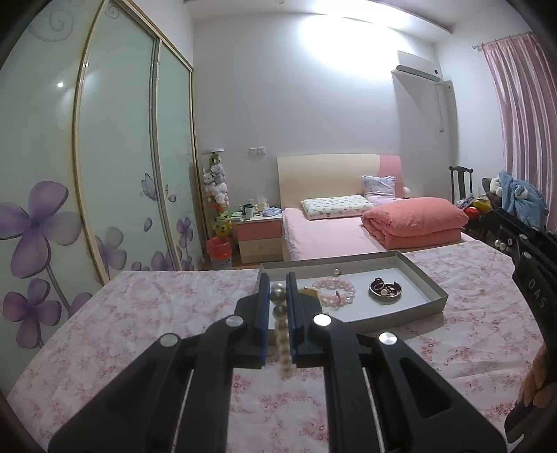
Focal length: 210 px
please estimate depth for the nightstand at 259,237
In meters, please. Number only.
2.062
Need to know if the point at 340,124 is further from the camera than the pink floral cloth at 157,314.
Yes
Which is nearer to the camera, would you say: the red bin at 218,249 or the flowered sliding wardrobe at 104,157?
flowered sliding wardrobe
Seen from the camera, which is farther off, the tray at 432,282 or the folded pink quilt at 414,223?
folded pink quilt
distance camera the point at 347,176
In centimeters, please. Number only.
218.9
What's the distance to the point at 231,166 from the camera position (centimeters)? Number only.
220.4
